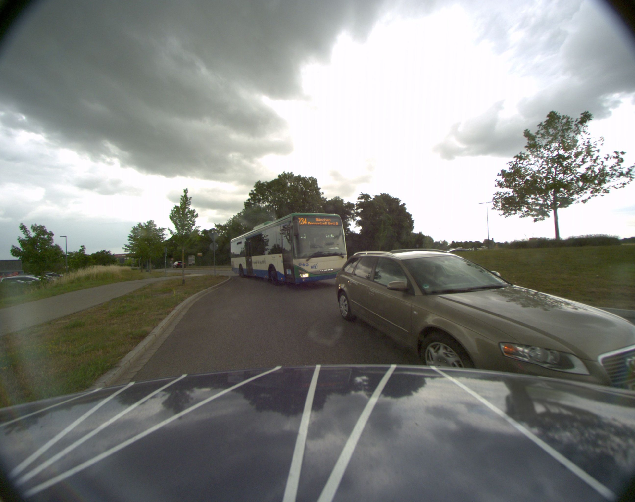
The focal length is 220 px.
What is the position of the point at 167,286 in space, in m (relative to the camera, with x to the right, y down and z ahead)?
(-8.84, 1.92, 13.02)

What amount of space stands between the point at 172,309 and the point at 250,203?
3996cm

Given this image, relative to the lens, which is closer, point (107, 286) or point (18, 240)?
point (107, 286)

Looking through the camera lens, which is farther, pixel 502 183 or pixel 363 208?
pixel 363 208

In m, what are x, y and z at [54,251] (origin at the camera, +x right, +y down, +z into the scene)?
(-25.50, -0.21, 21.49)

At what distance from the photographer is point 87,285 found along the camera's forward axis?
48.2 feet

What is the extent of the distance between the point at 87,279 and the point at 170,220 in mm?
12190

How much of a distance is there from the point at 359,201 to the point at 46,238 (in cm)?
4297

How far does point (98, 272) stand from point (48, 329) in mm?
16944

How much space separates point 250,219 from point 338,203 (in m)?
17.1

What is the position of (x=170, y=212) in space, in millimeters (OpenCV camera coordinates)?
(-7744, -2135, 11660)

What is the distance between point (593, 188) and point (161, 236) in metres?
35.0

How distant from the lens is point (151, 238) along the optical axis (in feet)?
85.0

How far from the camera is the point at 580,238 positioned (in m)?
11.3

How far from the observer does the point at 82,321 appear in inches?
234

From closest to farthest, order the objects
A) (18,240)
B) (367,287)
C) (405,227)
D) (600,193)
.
1. (367,287)
2. (600,193)
3. (18,240)
4. (405,227)

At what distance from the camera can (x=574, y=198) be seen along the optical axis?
42.8ft

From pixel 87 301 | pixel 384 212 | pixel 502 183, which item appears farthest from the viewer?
pixel 384 212

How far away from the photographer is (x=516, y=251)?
11949mm

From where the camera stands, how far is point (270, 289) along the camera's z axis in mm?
10283

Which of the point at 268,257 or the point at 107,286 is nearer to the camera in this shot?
the point at 268,257

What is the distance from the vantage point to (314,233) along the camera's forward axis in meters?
9.06

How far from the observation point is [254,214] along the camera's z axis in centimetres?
3628
